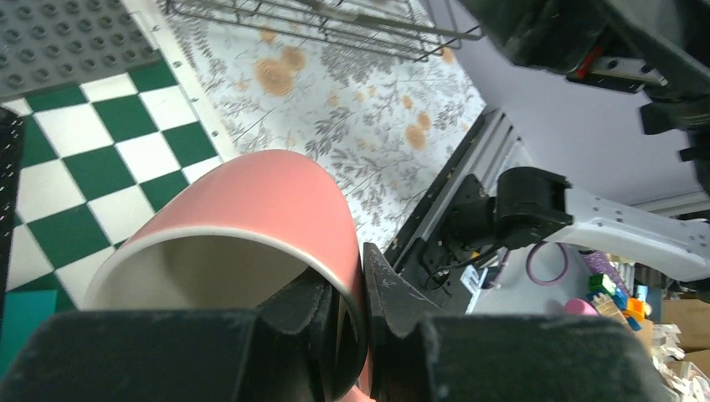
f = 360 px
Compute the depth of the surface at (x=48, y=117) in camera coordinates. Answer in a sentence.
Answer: Its depth is about 26.6 cm.
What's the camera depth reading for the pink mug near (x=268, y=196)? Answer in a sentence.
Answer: It's roughly 10.5 cm from the lens.
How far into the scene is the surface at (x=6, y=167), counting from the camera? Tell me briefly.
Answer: Depth: 22.1 cm.
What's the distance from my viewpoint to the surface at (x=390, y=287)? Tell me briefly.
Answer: 9.3 cm, roughly.
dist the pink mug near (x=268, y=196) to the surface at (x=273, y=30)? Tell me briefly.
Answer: Around 37.8 cm.
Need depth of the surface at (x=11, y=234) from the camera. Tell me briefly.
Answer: Roughly 22.0 cm from the viewpoint.
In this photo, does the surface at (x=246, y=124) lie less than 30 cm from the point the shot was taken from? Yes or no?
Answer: no
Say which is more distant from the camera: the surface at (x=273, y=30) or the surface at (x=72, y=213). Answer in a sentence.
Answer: That would be the surface at (x=273, y=30).
